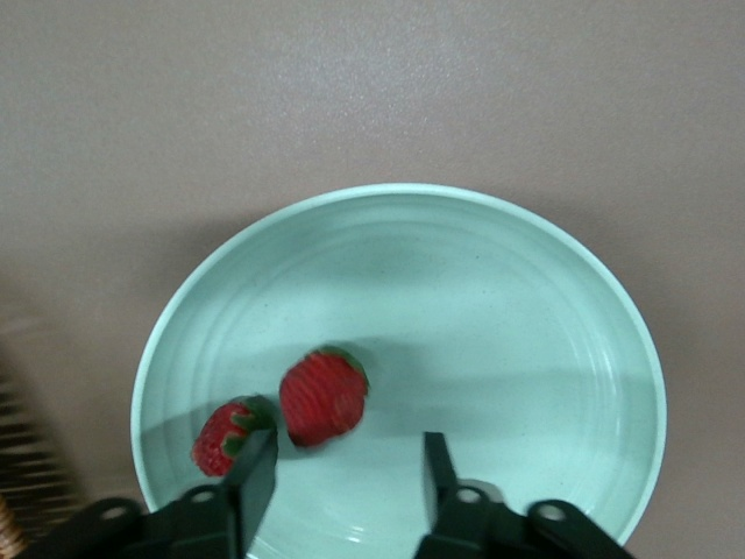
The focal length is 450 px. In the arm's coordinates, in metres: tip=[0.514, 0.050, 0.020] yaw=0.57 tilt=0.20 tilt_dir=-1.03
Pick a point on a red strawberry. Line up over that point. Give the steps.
Red strawberry: at (324, 389)
Spot straight below the gripper: (351, 413)
Offset right in the picture ≈ -0.008 m
Offset up in the picture ≈ 0.024 m
Picture right, in the arm's axes = (cos(yaw), sin(yaw)) = (cos(0.57), sin(0.57)) = (0.842, 0.540)
Picture up, in the arm's axes = (-sin(yaw), cos(yaw)) = (-0.540, 0.842)
Move = offset right * picture right + offset up * picture up = -0.008 * (0.842, 0.540) + 0.024 * (-0.540, 0.842) = (-0.020, 0.016) m
New position = tip + move = (0.514, 0.050) + (-0.020, 0.016) = (0.494, 0.066) m
Distance to move = sqrt((-0.020)^2 + 0.016^2) = 0.026 m
Lined up to begin with (within 0.02 m)? 0.026 >= 0.02, so no
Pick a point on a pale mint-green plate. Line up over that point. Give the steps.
Pale mint-green plate: at (495, 337)
Spot straight below the gripper: (351, 413)
Offset right in the picture ≈ 0.058 m
Offset up in the picture ≈ 0.034 m
Picture right, in the arm's axes = (cos(yaw), sin(yaw)) = (cos(0.57), sin(0.57)) = (0.842, 0.540)
Picture up, in the arm's axes = (-sin(yaw), cos(yaw)) = (-0.540, 0.842)
Move = offset right * picture right + offset up * picture up = 0.058 * (0.842, 0.540) + 0.034 * (-0.540, 0.842) = (0.030, 0.060) m
New position = tip + move = (0.514, 0.050) + (0.030, 0.060) = (0.544, 0.110) m
Distance to move = sqrt(0.030^2 + 0.060^2) = 0.067 m
Lined up to begin with (within 0.02 m)? 0.067 >= 0.02, so no
